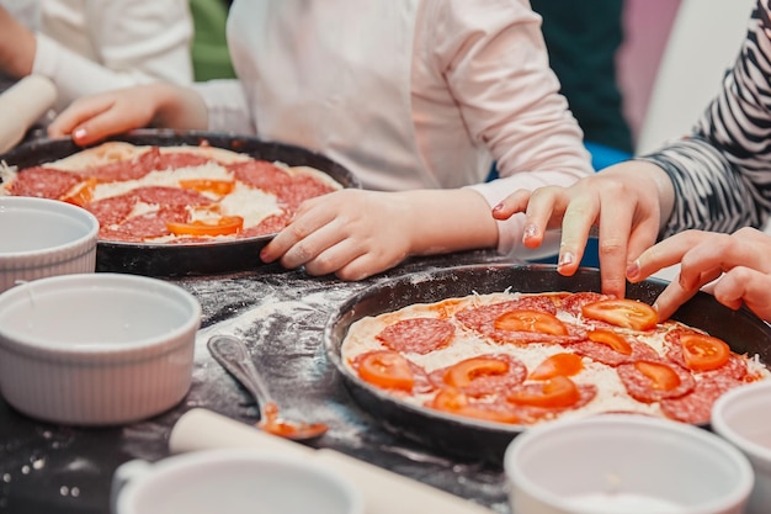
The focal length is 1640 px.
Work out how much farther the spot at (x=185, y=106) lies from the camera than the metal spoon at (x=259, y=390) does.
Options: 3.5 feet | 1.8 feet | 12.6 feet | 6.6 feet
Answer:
1.8 feet
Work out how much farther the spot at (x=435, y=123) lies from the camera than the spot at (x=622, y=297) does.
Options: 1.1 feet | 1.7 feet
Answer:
1.1 feet
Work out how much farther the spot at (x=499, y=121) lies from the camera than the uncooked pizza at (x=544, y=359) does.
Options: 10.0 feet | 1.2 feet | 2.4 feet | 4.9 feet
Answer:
1.2 feet
